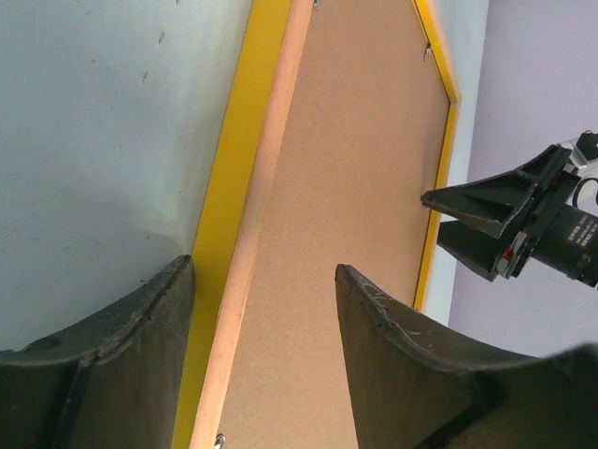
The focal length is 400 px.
Question: Tell me how far into the scene the point at [114, 53] sits, measured from the camera. Report lengths in centimetres.
Answer: 11.3 cm

Question: What's the camera's distance to the point at [22, 197]? Report lengths in centimetres.
Answer: 9.6 cm

Question: Tell me the distance from the viewpoint to the point at [0, 121]. Report lengths in centimetres.
Answer: 9.0 cm

Question: Say the depth of the point at [389, 381]. Report lengths in centimetres.
Answer: 8.6 cm

Question: Please compare the point at [576, 126] and the point at [454, 198] and say which is nearer to the camera.
Answer: the point at [454, 198]

Question: What's the camera's distance to the point at [419, 79]? Report lengths in centimetres.
Answer: 35.9 cm

